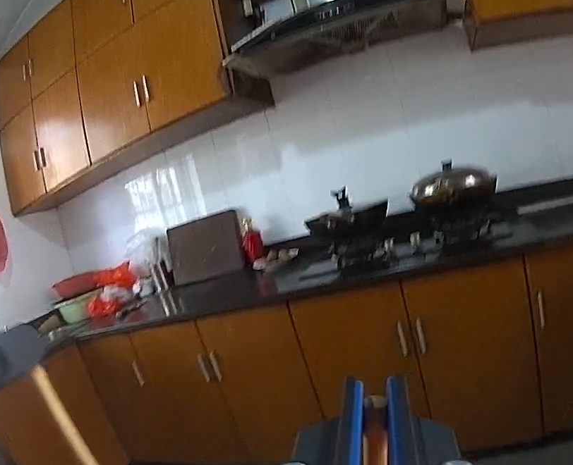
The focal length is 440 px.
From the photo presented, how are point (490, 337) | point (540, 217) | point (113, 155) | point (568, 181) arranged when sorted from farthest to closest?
point (113, 155) → point (568, 181) → point (540, 217) → point (490, 337)

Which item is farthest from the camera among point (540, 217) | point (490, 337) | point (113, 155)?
point (113, 155)

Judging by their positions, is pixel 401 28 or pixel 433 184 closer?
pixel 433 184

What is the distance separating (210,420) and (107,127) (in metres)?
1.294

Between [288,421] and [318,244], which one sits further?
[318,244]

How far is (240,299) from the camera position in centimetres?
145.7

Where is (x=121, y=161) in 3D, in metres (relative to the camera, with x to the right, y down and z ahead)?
(-0.801, -0.350, 1.974)

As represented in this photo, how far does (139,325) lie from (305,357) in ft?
2.266

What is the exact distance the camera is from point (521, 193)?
4.965 ft

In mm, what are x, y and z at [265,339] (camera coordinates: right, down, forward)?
(-74, 351, 1406)

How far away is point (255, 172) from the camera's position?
193.3 centimetres

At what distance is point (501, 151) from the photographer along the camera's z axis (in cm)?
153.5

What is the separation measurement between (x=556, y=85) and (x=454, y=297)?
100.5cm

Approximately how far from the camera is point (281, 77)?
1824mm

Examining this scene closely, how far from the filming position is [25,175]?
204.5 cm

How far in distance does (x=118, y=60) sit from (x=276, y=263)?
114.0 cm

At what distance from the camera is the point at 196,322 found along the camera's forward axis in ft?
4.914

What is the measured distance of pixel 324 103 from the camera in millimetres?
1773

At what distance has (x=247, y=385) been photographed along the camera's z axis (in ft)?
4.836

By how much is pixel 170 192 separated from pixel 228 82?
2.533 feet

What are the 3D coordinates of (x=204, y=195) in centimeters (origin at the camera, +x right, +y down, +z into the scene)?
(-39.1, -17.9, 204.9)

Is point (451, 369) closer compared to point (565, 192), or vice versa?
point (451, 369)

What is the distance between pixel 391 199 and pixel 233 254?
0.736 meters
